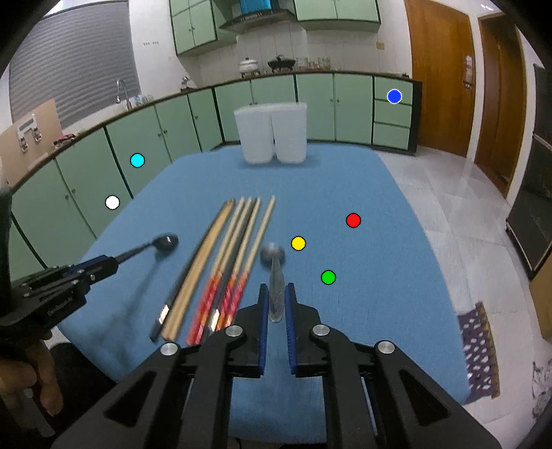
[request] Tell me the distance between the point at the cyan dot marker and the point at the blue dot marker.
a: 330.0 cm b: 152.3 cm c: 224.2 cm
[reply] c
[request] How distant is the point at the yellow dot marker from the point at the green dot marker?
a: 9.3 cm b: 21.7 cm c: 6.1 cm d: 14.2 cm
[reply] c
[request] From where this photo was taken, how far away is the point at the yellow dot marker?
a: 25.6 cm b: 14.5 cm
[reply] a
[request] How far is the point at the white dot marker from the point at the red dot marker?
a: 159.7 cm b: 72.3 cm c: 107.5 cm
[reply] a
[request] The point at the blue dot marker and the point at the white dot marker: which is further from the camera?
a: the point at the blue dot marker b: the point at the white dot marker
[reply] a
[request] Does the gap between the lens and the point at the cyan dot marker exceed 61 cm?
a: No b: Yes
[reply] b
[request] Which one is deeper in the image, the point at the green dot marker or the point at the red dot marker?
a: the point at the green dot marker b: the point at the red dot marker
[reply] b
